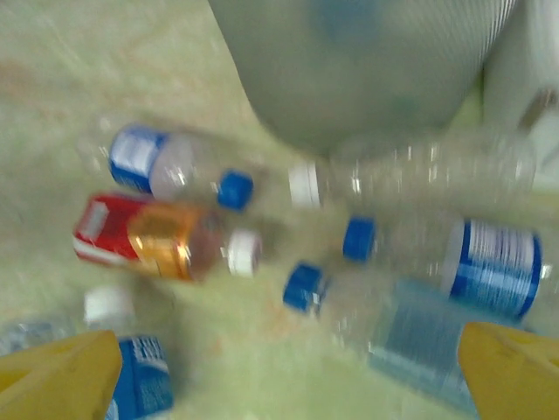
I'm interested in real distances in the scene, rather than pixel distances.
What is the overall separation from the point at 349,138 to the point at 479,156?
0.092 meters

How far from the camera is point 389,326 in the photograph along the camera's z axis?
18.7 centimetres

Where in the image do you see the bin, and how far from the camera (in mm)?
[367,62], 198 mm

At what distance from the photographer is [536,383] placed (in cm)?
6.5

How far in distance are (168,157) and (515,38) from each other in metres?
0.271

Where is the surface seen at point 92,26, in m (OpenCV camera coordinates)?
(-0.255, -0.247, 0.452)

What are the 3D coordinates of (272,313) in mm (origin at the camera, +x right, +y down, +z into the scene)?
(-7, 77, 254)

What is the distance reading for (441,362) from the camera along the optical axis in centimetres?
17.5

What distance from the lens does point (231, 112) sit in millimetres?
348

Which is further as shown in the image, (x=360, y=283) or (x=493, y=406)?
(x=360, y=283)

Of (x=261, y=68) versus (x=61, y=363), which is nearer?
(x=61, y=363)

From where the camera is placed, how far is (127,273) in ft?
0.939

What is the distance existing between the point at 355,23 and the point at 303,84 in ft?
0.198

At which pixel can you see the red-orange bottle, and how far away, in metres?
[162, 232], 0.231 metres

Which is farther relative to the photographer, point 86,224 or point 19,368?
point 86,224

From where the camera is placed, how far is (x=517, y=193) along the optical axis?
0.737ft

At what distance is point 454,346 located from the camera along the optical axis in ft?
0.579

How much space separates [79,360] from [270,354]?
18.1cm

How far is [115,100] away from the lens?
0.382 meters
